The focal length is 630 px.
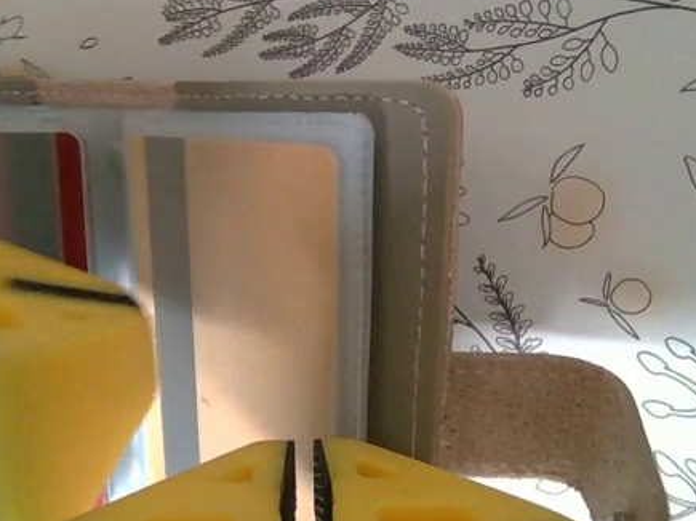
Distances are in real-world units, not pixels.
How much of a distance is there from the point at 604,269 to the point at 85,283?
0.092 metres

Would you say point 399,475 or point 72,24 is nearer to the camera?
point 399,475

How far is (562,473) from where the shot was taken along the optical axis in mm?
123

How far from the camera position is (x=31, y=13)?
0.129 m

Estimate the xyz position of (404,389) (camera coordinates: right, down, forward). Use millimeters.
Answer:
(9, 21, 105)

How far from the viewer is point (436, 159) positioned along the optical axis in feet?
0.315

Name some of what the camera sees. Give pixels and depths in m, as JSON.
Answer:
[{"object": "card holder", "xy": [408, 262], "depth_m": 0.100}, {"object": "pale card", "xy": [261, 294], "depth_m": 0.110}, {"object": "red card", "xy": [71, 198], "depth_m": 0.124}]

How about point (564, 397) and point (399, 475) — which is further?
point (564, 397)

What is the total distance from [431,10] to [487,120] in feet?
0.075

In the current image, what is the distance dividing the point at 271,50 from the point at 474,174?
46 mm

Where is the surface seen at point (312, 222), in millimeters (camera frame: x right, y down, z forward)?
(-6, -6, 102)

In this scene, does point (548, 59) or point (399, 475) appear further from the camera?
point (548, 59)

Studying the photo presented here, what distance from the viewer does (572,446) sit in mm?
121

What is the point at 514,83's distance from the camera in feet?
0.375

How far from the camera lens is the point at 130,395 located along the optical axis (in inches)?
3.60

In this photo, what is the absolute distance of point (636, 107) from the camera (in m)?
0.112

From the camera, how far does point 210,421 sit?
0.396 ft

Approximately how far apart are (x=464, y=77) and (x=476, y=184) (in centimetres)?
2.0
